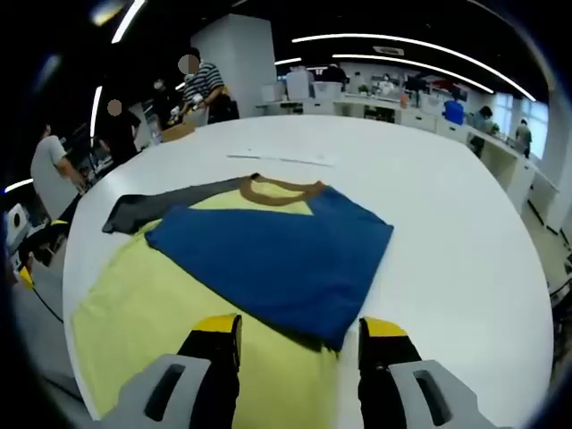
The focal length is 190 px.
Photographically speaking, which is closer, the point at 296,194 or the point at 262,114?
the point at 296,194

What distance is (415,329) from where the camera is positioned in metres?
0.114

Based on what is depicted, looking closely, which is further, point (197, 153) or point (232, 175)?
point (197, 153)

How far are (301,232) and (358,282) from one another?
82 mm

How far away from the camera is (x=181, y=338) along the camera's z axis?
0.406 feet

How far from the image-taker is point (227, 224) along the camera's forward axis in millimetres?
225

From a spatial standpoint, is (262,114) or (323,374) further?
(262,114)

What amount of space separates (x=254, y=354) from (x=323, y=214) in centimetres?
16.5

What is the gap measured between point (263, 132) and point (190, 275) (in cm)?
59.5

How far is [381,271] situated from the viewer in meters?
0.162

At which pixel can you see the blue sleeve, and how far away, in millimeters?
(277, 255), 183 millimeters

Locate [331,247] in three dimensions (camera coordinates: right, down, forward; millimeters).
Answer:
(35, 17, 183)

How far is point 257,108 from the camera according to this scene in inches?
92.37

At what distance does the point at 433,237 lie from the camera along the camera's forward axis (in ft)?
0.599

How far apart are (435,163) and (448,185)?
0.384 feet

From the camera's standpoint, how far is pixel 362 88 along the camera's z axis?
12.338 feet

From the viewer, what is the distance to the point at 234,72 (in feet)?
6.019

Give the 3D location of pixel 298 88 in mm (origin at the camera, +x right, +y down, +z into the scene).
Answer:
(46, -1746, 1859)
